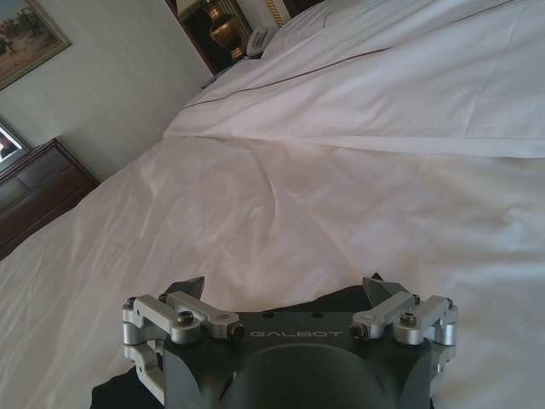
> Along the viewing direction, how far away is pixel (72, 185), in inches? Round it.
104 in
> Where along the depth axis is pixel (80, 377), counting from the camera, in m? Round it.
0.44 m
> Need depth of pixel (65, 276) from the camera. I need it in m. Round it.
0.77 m
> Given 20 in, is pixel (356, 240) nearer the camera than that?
Yes
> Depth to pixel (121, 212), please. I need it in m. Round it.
0.93 m
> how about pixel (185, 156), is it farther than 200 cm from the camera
No
